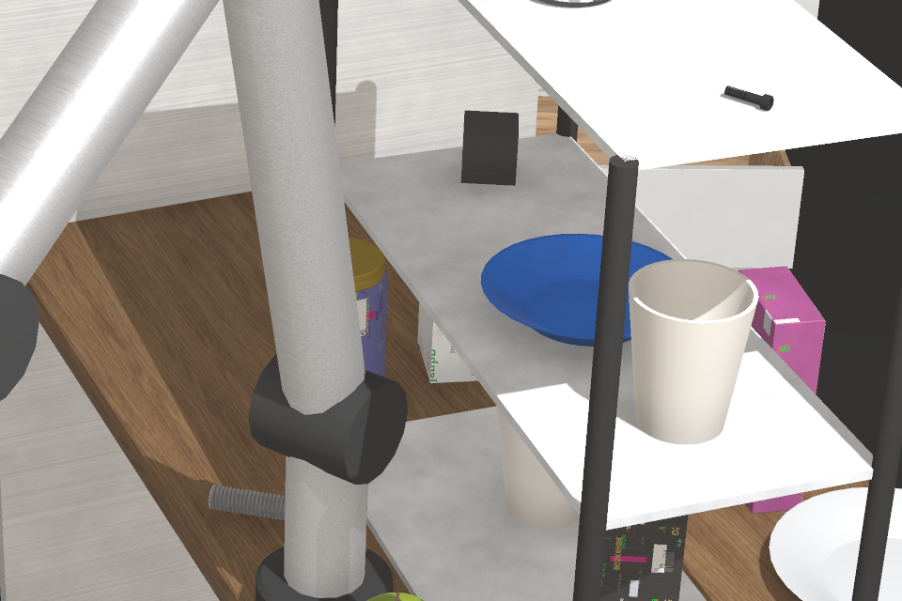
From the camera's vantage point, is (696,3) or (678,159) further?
(696,3)

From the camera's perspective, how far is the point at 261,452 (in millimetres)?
2104

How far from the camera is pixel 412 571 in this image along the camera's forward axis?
6.425 ft

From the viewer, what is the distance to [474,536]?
2002mm

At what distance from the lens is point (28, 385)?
2493mm

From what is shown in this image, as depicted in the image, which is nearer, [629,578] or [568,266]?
[629,578]

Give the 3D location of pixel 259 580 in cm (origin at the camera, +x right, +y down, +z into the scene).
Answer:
(-13.9, 20.4, 189.5)

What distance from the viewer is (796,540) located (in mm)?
2002

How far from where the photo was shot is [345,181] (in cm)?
197.0

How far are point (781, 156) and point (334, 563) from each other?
1.640m

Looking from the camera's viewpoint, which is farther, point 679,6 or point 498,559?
point 498,559

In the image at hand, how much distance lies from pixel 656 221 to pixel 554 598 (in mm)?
1418

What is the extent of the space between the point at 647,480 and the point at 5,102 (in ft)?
3.040

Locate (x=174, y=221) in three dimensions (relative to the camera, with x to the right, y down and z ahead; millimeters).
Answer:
(-259, -74, 2439)

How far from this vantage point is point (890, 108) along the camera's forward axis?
1.544m

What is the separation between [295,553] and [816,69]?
1.779ft

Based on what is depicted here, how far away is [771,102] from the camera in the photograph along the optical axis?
153.3 centimetres
